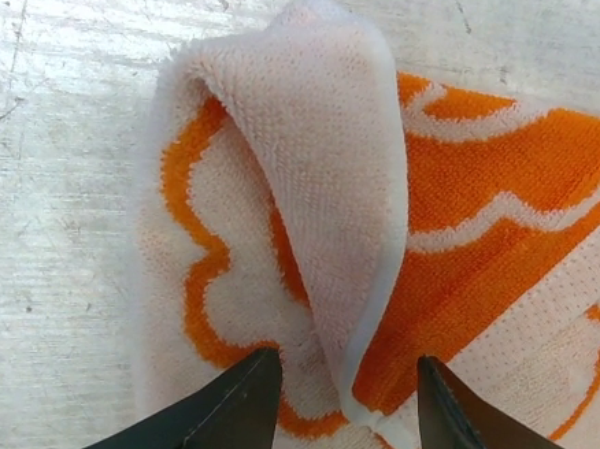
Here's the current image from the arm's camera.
<question>Guess how far the towel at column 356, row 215 is from the lens. Round it. Tell me briefly.</question>
<answer>Somewhere near 14 cm.</answer>
<question>Would the tool's pointing direction hit within 2.1 cm of the towel?</question>
<answer>No.</answer>
